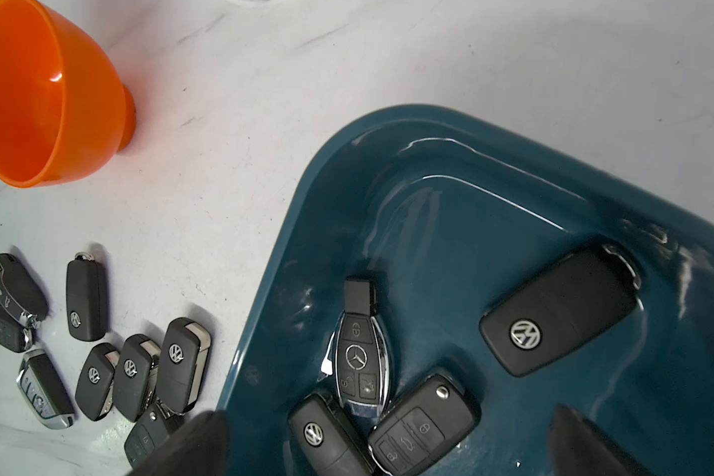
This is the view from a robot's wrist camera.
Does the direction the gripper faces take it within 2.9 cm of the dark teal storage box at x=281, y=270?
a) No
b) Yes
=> a
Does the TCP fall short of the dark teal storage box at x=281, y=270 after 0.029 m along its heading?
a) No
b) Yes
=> b
